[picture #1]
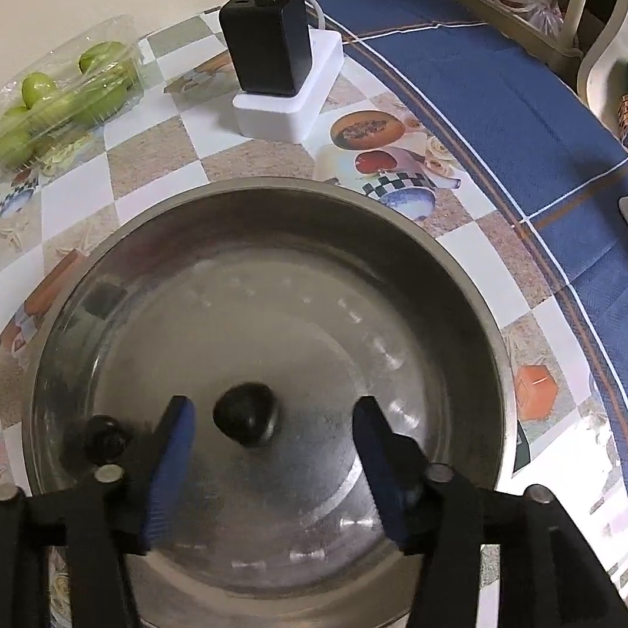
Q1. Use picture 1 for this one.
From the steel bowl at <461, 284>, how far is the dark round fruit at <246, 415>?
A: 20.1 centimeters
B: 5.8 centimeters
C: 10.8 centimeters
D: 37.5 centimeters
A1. C

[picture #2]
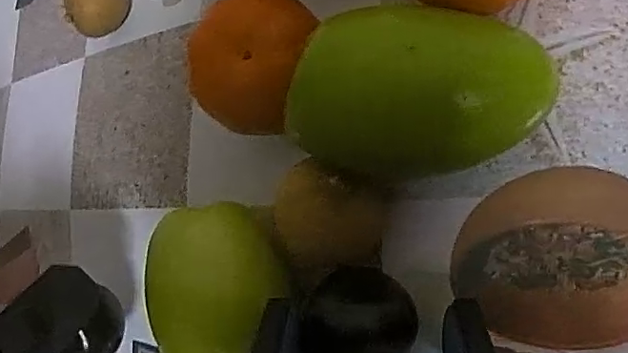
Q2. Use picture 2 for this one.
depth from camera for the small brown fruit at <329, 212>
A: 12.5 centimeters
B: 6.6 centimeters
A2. A

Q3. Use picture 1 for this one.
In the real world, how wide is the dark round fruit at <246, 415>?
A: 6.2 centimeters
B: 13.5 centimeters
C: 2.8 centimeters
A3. C

